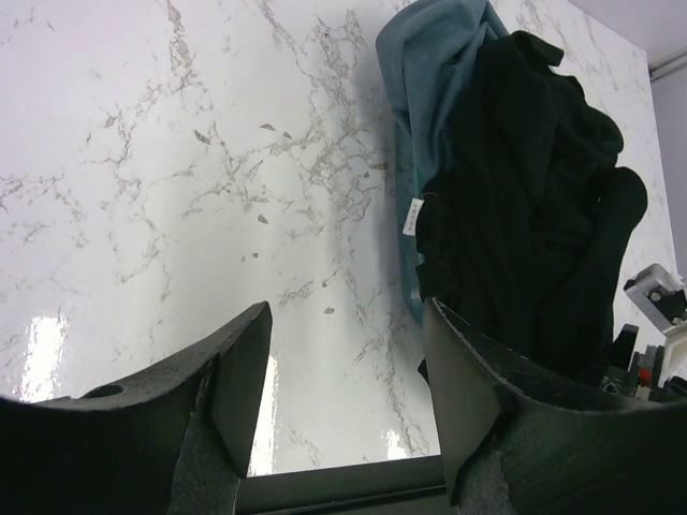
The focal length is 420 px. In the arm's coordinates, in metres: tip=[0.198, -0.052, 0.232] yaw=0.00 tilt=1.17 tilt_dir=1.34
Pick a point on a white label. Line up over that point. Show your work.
White label: at (413, 218)
Where the gripper would land: (218, 339)
Offset right in the picture ≈ 0.130 m
Offset up in the picture ≈ 0.096 m
Picture right, in the arm's axes = (cos(yaw), sin(yaw)) = (cos(0.00), sin(0.00)) = (1.000, 0.000)
Picture up, in the arm's axes = (-sin(yaw), cos(yaw)) = (0.000, 1.000)
Move = offset right × picture right + offset up × picture up = 0.130 × (1.000, 0.000) + 0.096 × (0.000, 1.000) = (0.130, 0.096) m
New position = tip + move = (0.198, -0.052) + (0.130, 0.096) = (0.328, 0.044) m
Length of the move = √(0.130² + 0.096²) = 0.162 m
Already lined up (within 0.02 m)? 0.162 ≥ 0.02, so no
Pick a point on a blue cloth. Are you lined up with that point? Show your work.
Blue cloth: at (429, 64)
Where the gripper would land: (218, 339)
Offset right in the picture ≈ 0.138 m
Offset up in the picture ≈ 0.230 m
Picture right, in the arm's axes = (cos(yaw), sin(yaw)) = (cos(0.00), sin(0.00)) = (1.000, 0.000)
Picture up, in the arm's axes = (-sin(yaw), cos(yaw)) = (0.000, 1.000)
Move = offset right × picture right + offset up × picture up = 0.138 × (1.000, 0.000) + 0.230 × (0.000, 1.000) = (0.138, 0.230) m
New position = tip + move = (0.198, -0.052) + (0.138, 0.230) = (0.336, 0.178) m
Length of the move = √(0.138² + 0.230²) = 0.268 m
Lined up (within 0.02 m)? 0.268 ≥ 0.02, so no
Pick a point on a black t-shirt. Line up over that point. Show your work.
Black t-shirt: at (526, 182)
Where the gripper would land: (218, 339)
Offset right in the picture ≈ 0.194 m
Offset up in the picture ≈ 0.116 m
Picture right, in the arm's axes = (cos(yaw), sin(yaw)) = (cos(0.00), sin(0.00)) = (1.000, 0.000)
Picture up, in the arm's axes = (-sin(yaw), cos(yaw)) = (0.000, 1.000)
Move = offset right × picture right + offset up × picture up = 0.194 × (1.000, 0.000) + 0.116 × (0.000, 1.000) = (0.194, 0.116) m
New position = tip + move = (0.198, -0.052) + (0.194, 0.116) = (0.392, 0.064) m
Length of the move = √(0.194² + 0.116²) = 0.226 m
Already lined up (within 0.02 m)? 0.226 ≥ 0.02, so no
